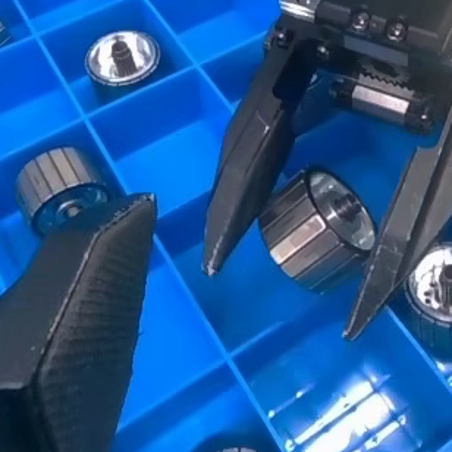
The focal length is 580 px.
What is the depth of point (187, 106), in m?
0.259
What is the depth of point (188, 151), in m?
0.259
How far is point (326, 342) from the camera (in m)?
0.209
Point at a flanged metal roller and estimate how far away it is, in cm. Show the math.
Pixel: (317, 226)
Endpoints: (282, 190), (352, 269)
Apparent size = sqrt((352 - 282)^2 + (269 - 190)^2) = 106 px
Actual size ≈ 3.4 cm
Depth = focal length * actual size / apparent size = 580 * 3.4 / 106 = 18.6 cm
